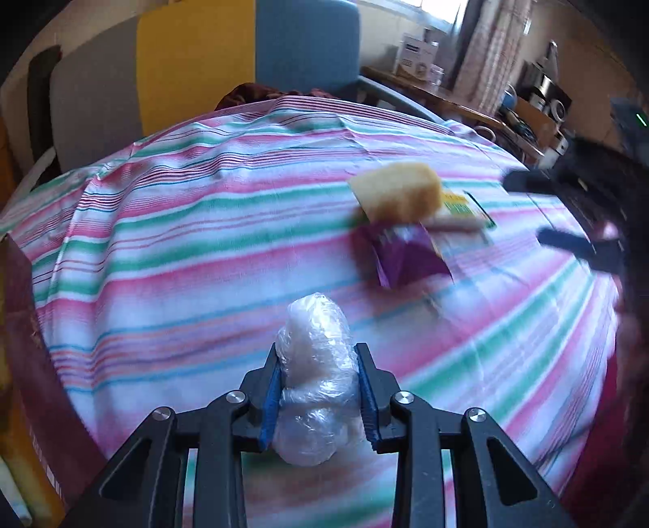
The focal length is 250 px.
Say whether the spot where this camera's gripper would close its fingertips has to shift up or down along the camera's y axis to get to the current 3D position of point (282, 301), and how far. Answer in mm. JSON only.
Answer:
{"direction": "up", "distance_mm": 24}

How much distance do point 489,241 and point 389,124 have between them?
0.887ft

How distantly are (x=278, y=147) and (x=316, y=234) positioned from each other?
14.5 cm

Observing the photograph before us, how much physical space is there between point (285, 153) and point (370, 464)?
287 millimetres

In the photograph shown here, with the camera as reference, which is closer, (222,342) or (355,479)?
(355,479)

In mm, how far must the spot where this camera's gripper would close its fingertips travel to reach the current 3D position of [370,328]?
37

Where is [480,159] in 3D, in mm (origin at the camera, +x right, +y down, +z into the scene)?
(314, -242, 368)

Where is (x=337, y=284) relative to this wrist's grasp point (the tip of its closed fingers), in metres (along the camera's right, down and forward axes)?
(0.012, -0.034, 0.033)

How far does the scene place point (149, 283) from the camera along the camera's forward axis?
0.460 feet

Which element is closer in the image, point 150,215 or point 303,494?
point 303,494

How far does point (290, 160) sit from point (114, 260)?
19.7cm

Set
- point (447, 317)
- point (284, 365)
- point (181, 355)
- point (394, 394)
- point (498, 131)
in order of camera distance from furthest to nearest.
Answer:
point (498, 131) → point (447, 317) → point (181, 355) → point (284, 365) → point (394, 394)

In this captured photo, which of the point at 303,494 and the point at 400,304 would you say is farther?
the point at 400,304

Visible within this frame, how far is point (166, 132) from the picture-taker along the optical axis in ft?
1.029

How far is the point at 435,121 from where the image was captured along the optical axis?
49.5 centimetres

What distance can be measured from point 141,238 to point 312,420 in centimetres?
18.0

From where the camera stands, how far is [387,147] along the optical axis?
296 mm

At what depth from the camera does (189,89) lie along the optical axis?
515 mm

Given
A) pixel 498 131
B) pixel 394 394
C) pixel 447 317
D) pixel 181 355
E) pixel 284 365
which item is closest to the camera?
pixel 394 394

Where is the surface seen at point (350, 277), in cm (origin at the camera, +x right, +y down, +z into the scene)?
(2.1, -0.4, 16.8)

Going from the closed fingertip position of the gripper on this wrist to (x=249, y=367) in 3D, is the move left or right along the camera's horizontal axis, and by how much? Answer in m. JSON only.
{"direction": "left", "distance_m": 0.037}

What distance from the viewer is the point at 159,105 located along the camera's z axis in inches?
19.99

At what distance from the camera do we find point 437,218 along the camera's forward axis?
7.85 inches

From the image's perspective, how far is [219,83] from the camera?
0.542m

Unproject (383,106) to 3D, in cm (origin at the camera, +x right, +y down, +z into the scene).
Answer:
(32.4, -88.8, 99.2)

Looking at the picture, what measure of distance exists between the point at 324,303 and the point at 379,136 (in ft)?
1.031

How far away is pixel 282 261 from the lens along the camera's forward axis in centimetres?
16.7
